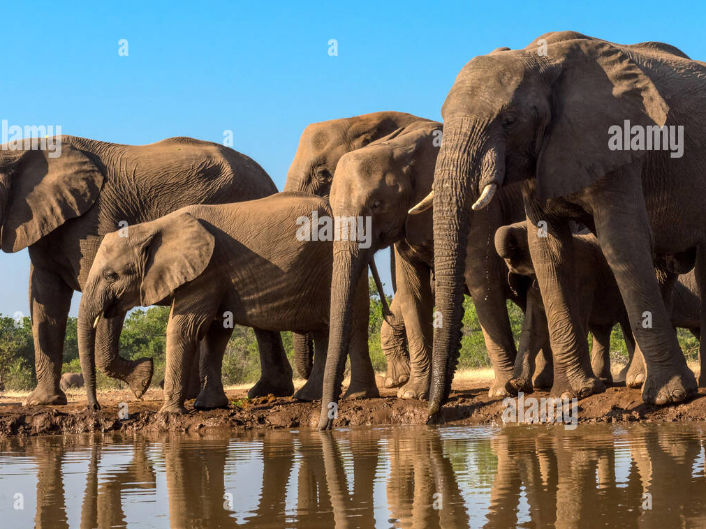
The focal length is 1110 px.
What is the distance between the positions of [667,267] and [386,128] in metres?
3.50

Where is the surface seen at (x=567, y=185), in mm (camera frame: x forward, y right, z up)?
(8411, 1613, 597)

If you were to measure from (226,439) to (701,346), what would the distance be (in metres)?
4.20

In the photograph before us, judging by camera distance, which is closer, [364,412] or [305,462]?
[305,462]

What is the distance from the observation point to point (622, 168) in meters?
8.56

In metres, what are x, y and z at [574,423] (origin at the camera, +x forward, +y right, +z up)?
(8.45, 1.67, -1.20)

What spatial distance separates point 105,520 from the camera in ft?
15.2

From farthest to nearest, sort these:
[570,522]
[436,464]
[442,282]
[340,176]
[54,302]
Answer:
[54,302]
[340,176]
[442,282]
[436,464]
[570,522]

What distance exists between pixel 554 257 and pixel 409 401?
1.76m

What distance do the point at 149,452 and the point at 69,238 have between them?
5.54 metres

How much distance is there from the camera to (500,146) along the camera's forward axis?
8198mm

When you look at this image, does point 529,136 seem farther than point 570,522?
Yes

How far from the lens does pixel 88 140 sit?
1326 centimetres

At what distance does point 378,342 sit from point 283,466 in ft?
73.8

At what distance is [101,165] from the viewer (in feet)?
42.2

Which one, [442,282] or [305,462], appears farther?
[442,282]

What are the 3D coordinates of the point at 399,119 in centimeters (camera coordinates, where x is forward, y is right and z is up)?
(1248, 52, 162)

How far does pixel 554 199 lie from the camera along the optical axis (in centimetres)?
902

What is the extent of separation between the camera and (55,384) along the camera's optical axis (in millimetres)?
12509

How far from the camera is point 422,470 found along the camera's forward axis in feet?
19.2

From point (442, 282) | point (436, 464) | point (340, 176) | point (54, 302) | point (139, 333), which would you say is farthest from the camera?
point (139, 333)

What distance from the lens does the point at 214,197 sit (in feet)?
41.5

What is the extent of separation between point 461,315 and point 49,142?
660 centimetres
